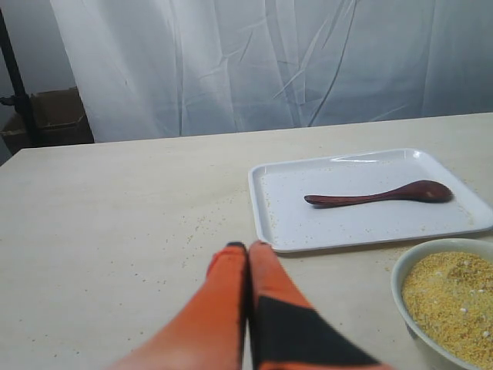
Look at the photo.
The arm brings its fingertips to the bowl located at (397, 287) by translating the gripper 12.6cm right, 13.4cm down and 16.5cm forward.
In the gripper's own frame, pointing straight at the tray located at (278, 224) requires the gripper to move down.
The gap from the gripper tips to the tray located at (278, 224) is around 35.1cm.
